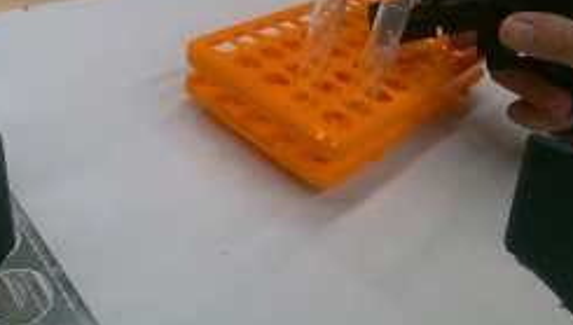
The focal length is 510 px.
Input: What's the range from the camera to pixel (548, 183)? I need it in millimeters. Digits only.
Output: 91
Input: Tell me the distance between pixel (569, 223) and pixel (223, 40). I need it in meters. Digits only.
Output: 0.270
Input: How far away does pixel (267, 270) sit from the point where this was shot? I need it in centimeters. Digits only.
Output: 25.9
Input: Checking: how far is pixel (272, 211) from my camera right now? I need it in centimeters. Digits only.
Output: 29.1
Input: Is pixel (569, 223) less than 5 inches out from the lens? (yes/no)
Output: yes
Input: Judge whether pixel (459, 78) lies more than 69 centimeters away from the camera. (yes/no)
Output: no
